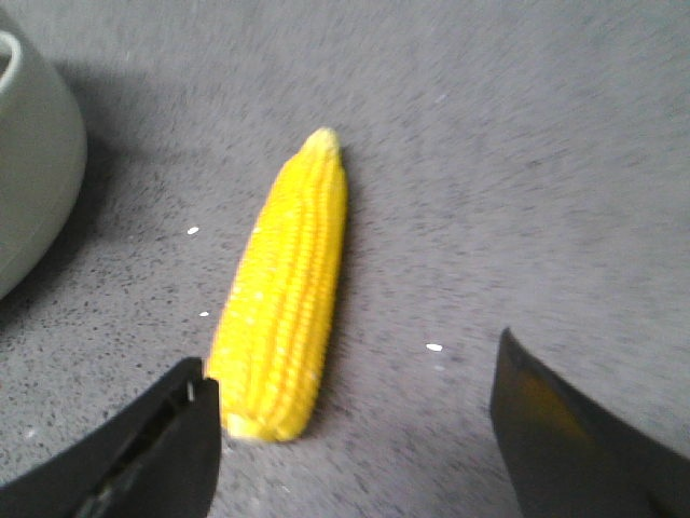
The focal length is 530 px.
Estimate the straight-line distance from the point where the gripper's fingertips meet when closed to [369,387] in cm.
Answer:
15.5

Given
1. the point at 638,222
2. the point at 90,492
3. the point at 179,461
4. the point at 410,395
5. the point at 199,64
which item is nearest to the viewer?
the point at 90,492

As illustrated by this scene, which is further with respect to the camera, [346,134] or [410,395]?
[346,134]

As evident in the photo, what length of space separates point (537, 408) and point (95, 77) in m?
0.439

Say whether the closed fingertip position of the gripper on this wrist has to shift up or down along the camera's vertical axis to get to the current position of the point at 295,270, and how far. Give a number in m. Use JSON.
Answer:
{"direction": "up", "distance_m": 0.020}

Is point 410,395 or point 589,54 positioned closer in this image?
point 410,395

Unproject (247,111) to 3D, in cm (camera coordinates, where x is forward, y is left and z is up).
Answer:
(38.6, 6.9, 9.8)

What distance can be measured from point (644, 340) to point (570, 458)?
216 mm

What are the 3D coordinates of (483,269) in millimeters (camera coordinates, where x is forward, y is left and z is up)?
(294, -78, -12)

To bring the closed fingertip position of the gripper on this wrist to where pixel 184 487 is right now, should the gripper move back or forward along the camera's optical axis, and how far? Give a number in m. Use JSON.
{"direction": "back", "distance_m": 0.019}

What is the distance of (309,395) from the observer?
0.239 m

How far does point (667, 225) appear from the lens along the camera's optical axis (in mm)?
296

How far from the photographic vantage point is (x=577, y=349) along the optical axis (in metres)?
0.265

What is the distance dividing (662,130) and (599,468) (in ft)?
1.062

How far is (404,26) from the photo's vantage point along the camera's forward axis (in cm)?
41.8

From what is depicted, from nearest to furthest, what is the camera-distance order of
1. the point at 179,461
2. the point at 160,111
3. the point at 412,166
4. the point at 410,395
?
the point at 179,461, the point at 410,395, the point at 412,166, the point at 160,111

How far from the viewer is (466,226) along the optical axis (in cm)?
31.1

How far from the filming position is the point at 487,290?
28.7 centimetres

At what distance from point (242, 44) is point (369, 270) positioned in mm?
237

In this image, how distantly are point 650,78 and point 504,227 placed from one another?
159 mm

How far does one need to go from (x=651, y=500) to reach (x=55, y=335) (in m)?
0.313

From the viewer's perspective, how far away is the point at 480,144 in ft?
1.125

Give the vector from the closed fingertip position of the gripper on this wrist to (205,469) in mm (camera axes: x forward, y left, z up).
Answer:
(-9, 30, -13)

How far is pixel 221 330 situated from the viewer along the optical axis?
245 mm

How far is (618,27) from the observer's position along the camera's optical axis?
0.388 metres

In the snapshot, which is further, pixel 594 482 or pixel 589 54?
pixel 589 54

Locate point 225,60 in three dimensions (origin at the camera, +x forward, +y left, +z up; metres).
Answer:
(0.420, 0.091, 0.146)
